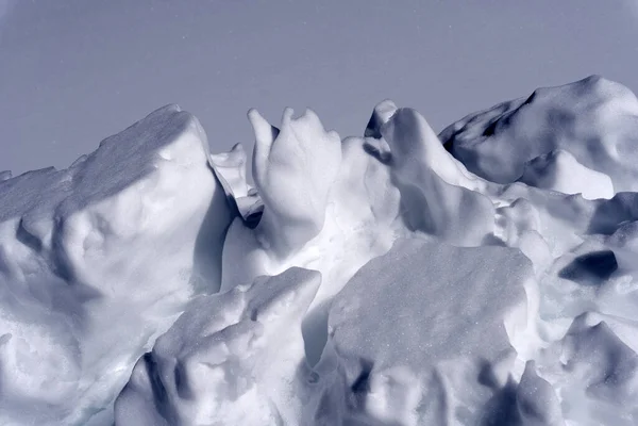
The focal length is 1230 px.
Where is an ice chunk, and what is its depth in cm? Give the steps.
Position in the image: (294, 178)
Opposite edges: (285, 257), (291, 110)
Apparent span = √((291 − 285)² + (257 − 110)²) = 147 px
Actual span ≈ 44.0 cm
Distance = focal length × actual span ÷ apparent span = 1230 × 44.0 ÷ 147 = 368.2 cm
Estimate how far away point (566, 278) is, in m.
3.67
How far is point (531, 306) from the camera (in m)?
3.43
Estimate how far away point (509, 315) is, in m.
3.34
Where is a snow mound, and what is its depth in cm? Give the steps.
Position in the image: (566, 176)
Opposite edges: (525, 165), (613, 187)
Apparent span = √((613 − 525)² + (187 − 165)²) = 91 px
Actual span ≈ 30.3 cm
Distance = focal length × actual span ÷ apparent span = 1230 × 30.3 ÷ 91 = 409.5 cm
